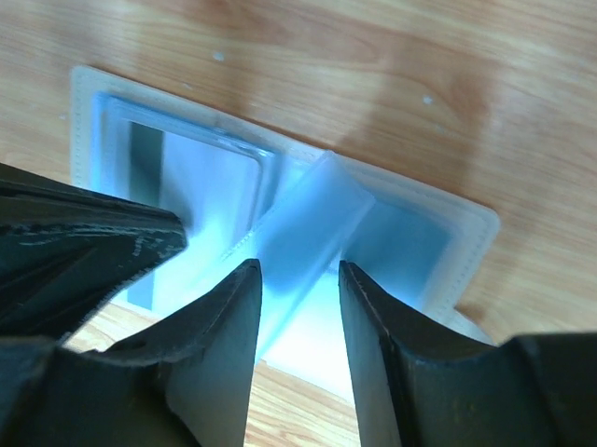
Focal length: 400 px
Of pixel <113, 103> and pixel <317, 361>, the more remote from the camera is pixel <317, 361>.
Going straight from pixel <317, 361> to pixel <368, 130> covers 4.2 inches.
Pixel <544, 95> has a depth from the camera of 4.3 inches.
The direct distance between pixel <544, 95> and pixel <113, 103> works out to 5.7 inches.
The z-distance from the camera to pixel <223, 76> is 5.3 inches.
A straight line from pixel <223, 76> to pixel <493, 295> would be 4.8 inches long.
